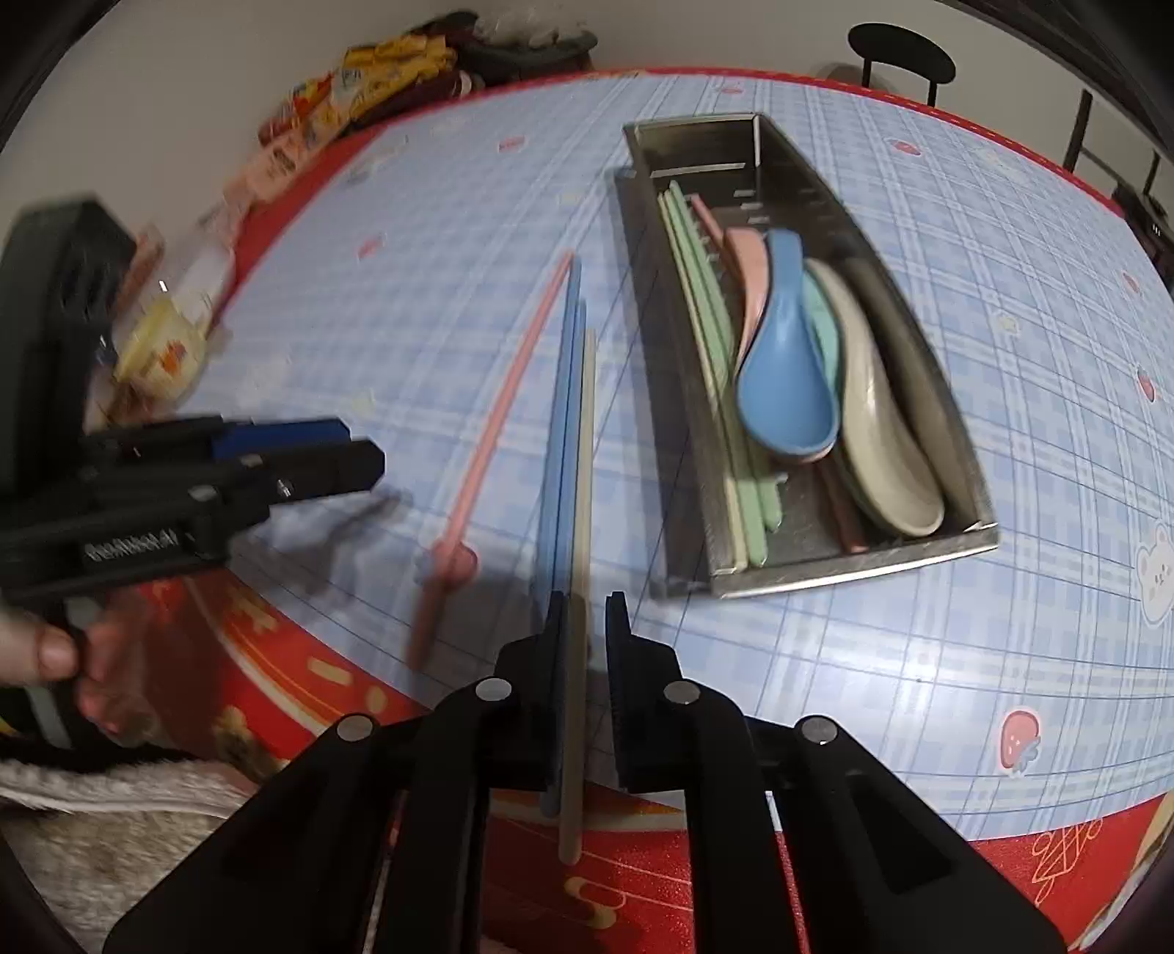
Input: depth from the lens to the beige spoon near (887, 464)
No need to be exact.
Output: 5 in
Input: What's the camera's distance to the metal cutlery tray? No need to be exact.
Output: 9 in
